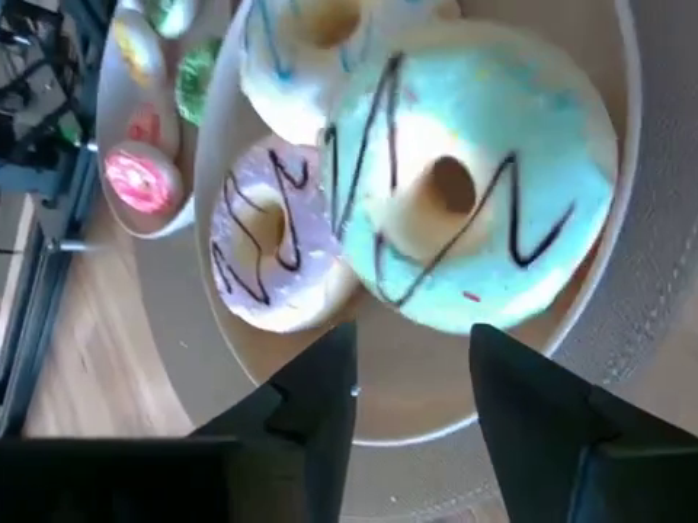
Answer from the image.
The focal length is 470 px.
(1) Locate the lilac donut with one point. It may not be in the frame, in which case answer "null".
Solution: (268, 238)
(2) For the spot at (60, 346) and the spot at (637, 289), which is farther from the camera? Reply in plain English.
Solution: The spot at (60, 346), it's more distant.
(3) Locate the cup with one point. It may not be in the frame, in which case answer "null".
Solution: null
